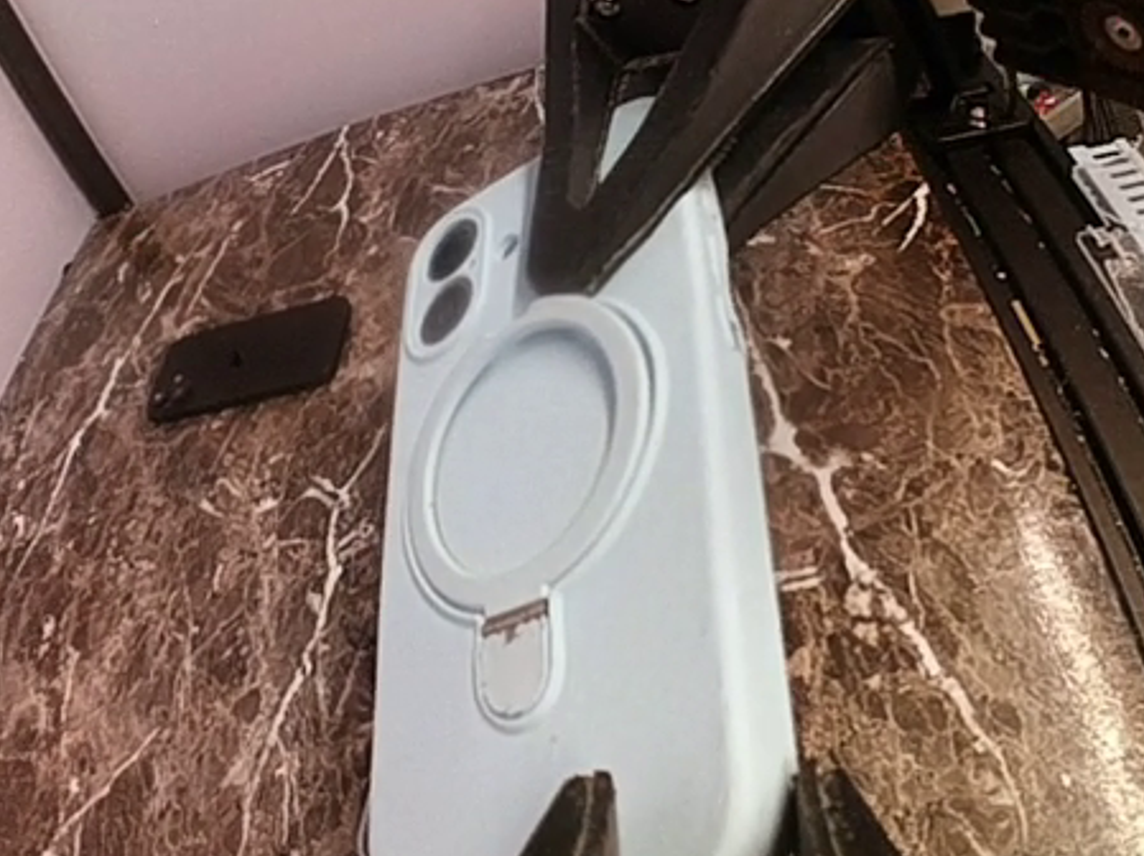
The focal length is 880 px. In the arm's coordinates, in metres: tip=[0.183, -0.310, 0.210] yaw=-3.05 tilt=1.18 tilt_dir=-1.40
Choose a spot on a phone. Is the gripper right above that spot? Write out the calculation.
Phone: pixel (582, 622)
Spot straight below the gripper: (708, 809)
Offset right in the picture ~ -0.017 m
Offset up in the picture ~ 0.027 m
Picture right, in the arm's axes = (cos(yaw), sin(yaw)) = (cos(-3.05), sin(-3.05)) = (-0.996, -0.091)
Picture up, in the arm's axes = (-sin(yaw), cos(yaw)) = (0.091, -0.996)
Move = offset right * picture right + offset up * picture up = -0.017 * (-0.996, -0.091) + 0.027 * (0.091, -0.996) = (0.019, -0.025) m
Goal = tip + move = (0.183, -0.310) + (0.019, -0.025) = (0.202, -0.335) m
Distance to move = sqrt(0.019**2 + (-0.025)**2) = 0.031 m
Lined up (within 0.02 m)? 0.031 >= 0.02, so no
